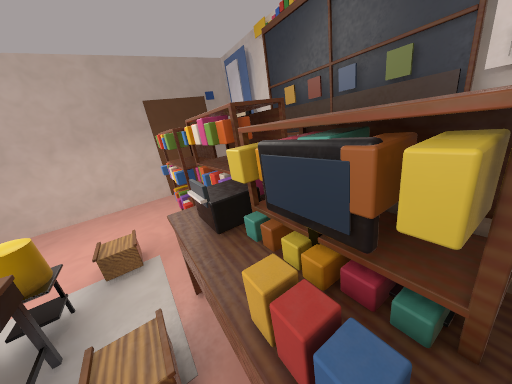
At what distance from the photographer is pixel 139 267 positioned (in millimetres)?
2467

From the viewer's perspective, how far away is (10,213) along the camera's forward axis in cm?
377.6

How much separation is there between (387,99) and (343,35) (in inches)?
40.44

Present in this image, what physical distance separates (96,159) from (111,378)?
4.58 m

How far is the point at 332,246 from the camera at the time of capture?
757mm

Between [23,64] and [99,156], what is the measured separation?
1.84 meters

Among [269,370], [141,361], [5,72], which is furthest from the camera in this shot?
[5,72]

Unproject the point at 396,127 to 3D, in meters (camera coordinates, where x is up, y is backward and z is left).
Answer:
(0.290, -0.884, -0.631)

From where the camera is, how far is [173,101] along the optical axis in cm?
488.5

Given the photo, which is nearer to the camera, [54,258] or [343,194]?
[343,194]

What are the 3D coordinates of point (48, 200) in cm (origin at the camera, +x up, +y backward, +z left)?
(-17.4, -402.8, 424.7)

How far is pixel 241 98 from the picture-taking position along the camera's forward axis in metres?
4.78

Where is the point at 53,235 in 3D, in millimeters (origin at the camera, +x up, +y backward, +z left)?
(-866, -3918, 4031)

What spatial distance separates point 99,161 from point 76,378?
13.780 ft

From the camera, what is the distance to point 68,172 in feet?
13.48

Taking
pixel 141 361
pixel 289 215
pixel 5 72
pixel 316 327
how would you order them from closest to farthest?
pixel 316 327 < pixel 289 215 < pixel 141 361 < pixel 5 72

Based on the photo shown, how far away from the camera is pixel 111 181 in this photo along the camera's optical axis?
4538 millimetres

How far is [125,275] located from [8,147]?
3690mm

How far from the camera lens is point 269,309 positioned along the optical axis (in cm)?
53.3

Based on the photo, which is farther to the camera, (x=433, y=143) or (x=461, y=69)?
(x=461, y=69)

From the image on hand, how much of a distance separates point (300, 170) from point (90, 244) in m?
4.05

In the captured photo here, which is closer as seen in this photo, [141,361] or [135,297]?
[141,361]

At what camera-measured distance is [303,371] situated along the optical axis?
0.44m
